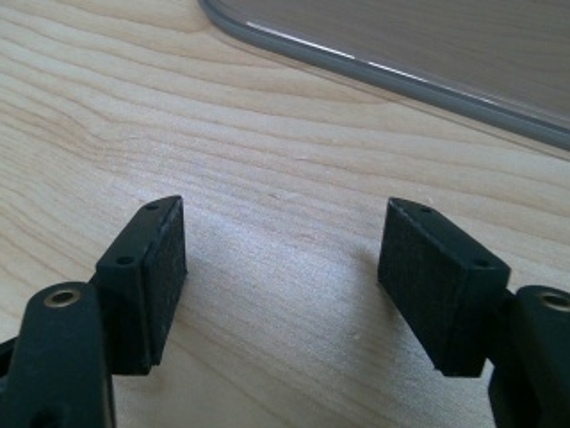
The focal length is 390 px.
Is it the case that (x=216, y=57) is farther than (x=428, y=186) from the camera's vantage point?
Yes

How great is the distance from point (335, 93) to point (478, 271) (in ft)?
0.32

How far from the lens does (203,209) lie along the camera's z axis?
11.5 centimetres

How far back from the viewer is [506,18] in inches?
6.65

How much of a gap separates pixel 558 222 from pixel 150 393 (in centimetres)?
12.5

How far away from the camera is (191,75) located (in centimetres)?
14.3

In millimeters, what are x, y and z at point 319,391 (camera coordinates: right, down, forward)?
(8, 42, 93)

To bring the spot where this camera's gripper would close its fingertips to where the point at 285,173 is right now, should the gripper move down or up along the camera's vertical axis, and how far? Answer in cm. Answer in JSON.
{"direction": "up", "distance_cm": 1.9}

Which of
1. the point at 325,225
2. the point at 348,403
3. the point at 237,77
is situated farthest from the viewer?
the point at 237,77

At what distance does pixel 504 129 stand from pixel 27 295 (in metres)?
0.16

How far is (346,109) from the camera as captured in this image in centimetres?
13.9

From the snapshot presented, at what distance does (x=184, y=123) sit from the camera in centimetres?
13.1

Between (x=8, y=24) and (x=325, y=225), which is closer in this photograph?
(x=325, y=225)

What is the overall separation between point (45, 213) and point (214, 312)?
6.0 centimetres

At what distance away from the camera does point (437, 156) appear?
0.13 m

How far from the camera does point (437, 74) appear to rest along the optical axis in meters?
0.15

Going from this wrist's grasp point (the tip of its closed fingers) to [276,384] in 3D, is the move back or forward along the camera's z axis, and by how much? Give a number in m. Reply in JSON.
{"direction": "back", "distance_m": 0.020}

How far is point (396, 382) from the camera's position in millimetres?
96

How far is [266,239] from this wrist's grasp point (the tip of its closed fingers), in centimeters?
0.5

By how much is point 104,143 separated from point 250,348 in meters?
0.08

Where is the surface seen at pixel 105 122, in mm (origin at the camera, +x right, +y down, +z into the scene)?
(-62, -32, 129)

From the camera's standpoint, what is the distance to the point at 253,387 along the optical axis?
92 millimetres

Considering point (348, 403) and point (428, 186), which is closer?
point (348, 403)

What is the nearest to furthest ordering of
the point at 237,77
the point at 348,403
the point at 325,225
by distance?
the point at 348,403 → the point at 325,225 → the point at 237,77

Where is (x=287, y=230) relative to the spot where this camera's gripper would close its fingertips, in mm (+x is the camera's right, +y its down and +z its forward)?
(1, -1, 1)

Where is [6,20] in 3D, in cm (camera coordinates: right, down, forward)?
(-11.7, -8.1, 15.2)

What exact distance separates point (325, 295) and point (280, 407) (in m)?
0.03
